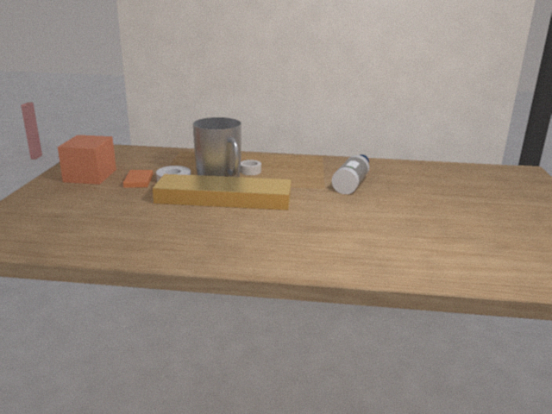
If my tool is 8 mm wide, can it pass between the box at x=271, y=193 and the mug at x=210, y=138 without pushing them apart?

Yes

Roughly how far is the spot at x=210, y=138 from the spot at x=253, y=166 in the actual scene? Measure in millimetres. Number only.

134

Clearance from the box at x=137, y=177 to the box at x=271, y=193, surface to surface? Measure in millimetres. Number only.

36

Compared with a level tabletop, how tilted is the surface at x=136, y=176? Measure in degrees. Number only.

0

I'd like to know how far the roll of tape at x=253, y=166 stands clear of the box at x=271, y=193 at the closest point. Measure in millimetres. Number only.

98

